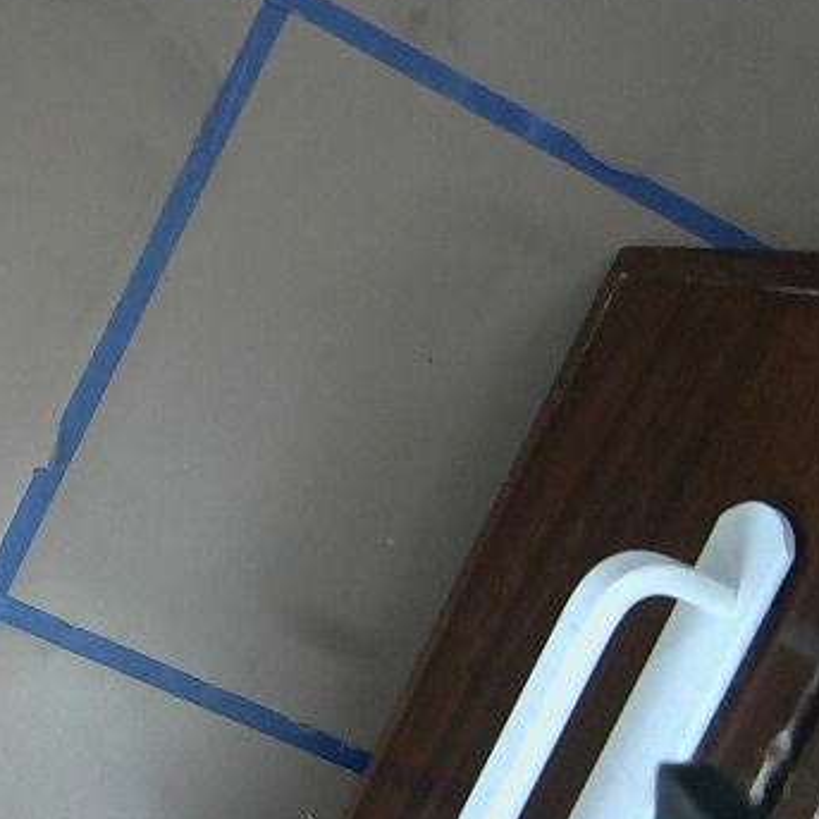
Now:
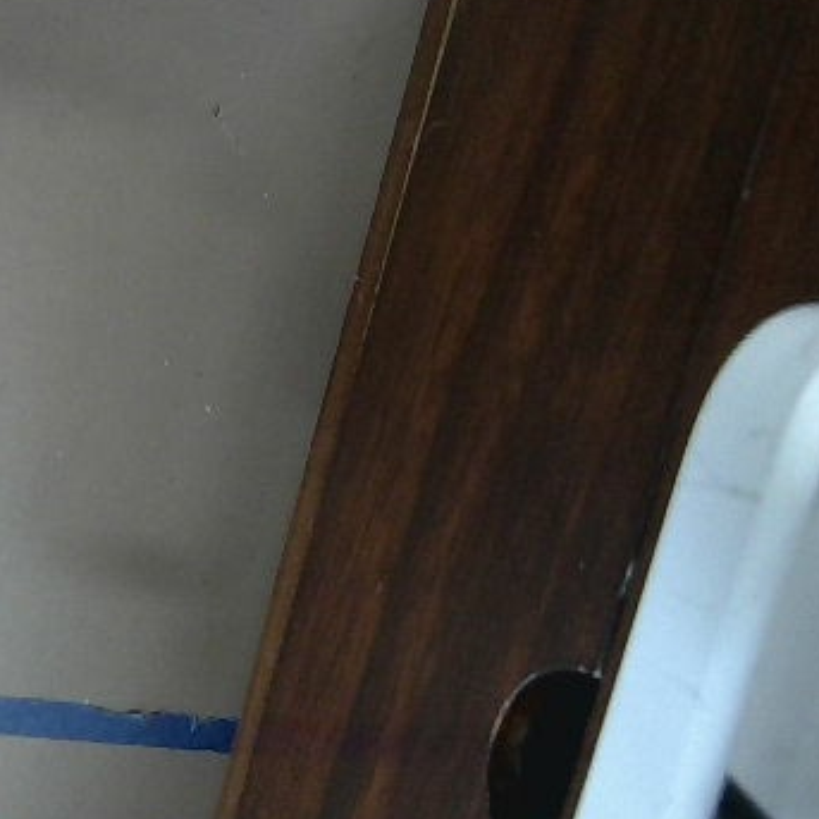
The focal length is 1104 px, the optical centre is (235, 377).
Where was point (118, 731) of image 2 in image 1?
[291, 737]
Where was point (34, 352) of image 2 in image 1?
[289, 483]
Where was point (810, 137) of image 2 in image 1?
[717, 463]
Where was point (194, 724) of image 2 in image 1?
[342, 747]
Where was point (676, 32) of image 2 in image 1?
[685, 382]
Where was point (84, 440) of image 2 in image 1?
[308, 543]
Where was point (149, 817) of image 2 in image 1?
[299, 802]
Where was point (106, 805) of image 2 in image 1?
[273, 784]
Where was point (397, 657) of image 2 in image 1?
[466, 722]
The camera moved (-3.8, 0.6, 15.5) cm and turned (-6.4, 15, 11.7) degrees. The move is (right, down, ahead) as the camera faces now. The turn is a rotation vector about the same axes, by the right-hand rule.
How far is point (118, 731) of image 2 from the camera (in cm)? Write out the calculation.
Same point in image 1: (291, 737)
Lens distortion: small
Without the rotation = (291, 737) rotated by (6.4, -15, -11.7) degrees = (62, 620)
Parallax in y = 620 - 731 = -111 px
Pixels from centre = 620 - 377 = 243 px
Depth = (focal length * move down - pixels from centre * move ahead) / parallax = (1104 * 0.6 - 243 * 15.5) / (-111) = (662.4 - 3766.5) / (-111) = -3104.1 / (-111) = 28.0 cm
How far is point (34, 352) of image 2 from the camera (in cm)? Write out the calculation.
Same point in image 1: (289, 483)
Lens distortion: small
Without the rotation = (289, 483) rotated by (6.4, -15, -11.7) degrees = (7, 377)
Parallax in x = 7 - 34 = -27 px
Pixels from centre = 7 - 235 = -228 px
Depth = (focal length * move right - pixels from centre * move ahead) / parallax = (1104 * (-3.8) - (-228) * 15.5) / (-27) = (-4195.2 - (-3534)) / (-27) = -661.2 / (-27) = 24.5 cm
